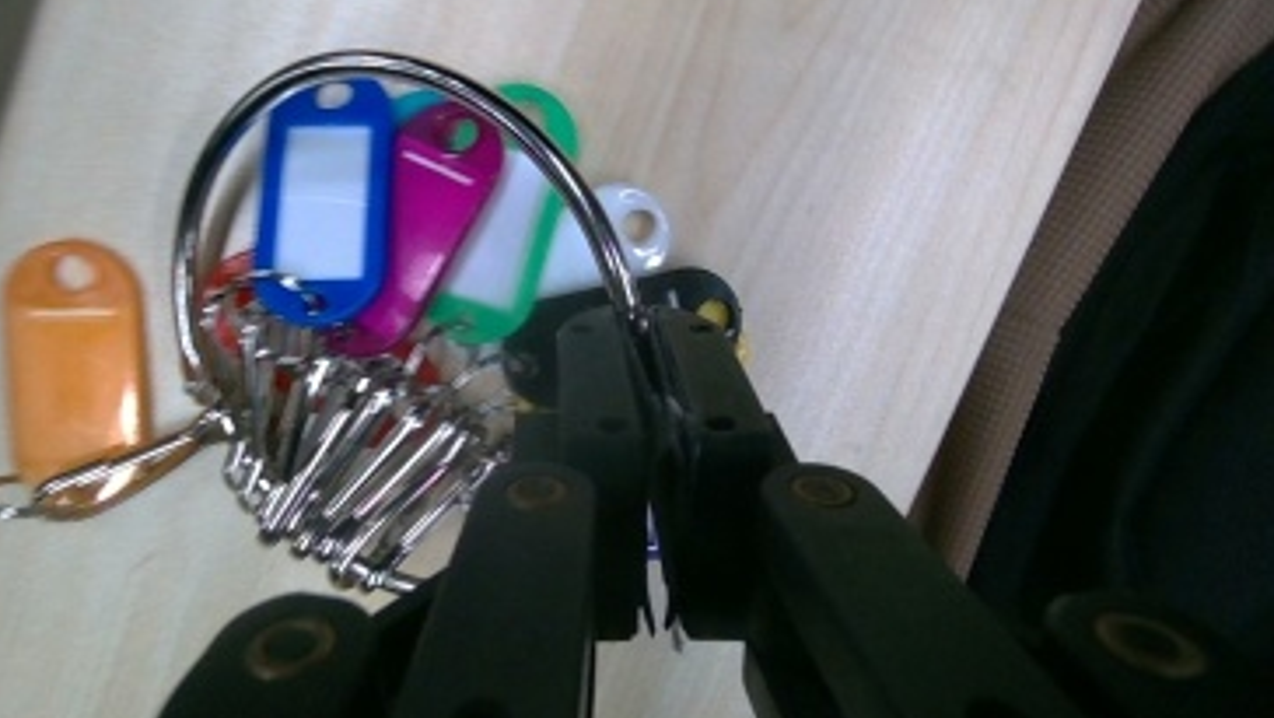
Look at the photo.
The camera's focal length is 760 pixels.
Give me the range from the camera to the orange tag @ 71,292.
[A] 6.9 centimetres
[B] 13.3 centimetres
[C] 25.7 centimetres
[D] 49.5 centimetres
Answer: B
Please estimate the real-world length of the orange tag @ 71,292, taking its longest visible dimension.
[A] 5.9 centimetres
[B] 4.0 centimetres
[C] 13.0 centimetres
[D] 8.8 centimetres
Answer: B
